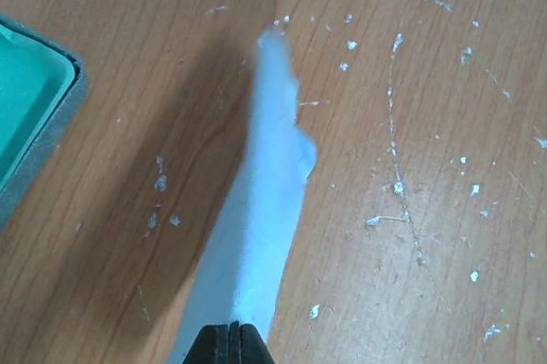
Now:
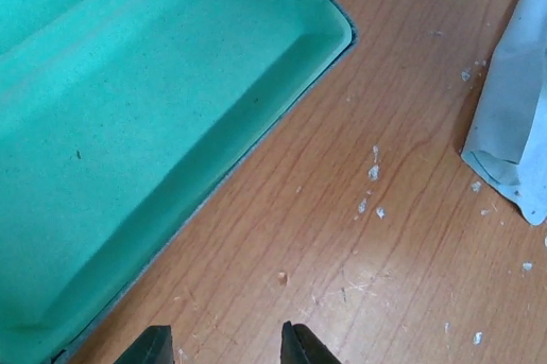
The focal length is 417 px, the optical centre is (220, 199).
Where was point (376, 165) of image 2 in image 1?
[162, 175]
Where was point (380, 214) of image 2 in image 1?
[175, 223]
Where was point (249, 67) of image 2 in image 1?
[0, 130]
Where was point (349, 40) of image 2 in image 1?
[73, 75]
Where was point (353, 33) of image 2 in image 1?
[76, 67]
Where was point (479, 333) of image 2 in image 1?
[316, 306]
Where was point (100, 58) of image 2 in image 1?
out of view
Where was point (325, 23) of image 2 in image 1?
[53, 65]
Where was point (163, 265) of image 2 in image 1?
out of view
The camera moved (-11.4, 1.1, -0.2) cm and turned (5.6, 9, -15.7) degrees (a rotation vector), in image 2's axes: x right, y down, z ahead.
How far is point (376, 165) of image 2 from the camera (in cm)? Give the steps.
Match in image 1: (162, 175)
Lens distortion: small
With the camera's turn undone = (162, 175) rotated by (-5.6, -9, 15.7) degrees = (98, 191)
Disparity in x = 98 − 376 = -278 px
Pixels from centre = 98 − 220 = -122 px
Depth = (focal length × move right − pixels from centre × move ahead) / disparity = (417 × (-11.4) − (-122) × (-0.2)) / (-278) = (-4753.8 − 24.4) / (-278) = -4778.2 / (-278) = 17.2 cm
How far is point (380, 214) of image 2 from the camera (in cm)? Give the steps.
Match in image 1: (175, 223)
Lens distortion: small
With the camera's turn undone = (175, 223) rotated by (-5.6, -9, 15.7) degrees = (96, 242)
Disparity in x = 96 − 380 = -284 px
Pixels from centre = 96 − 220 = -124 px
Depth = (focal length × move right − pixels from centre × move ahead) / disparity = (417 × (-11.4) − (-124) × (-0.2)) / (-284) = (-4753.8 − 24.8) / (-284) = -4778.6 / (-284) = 16.8 cm
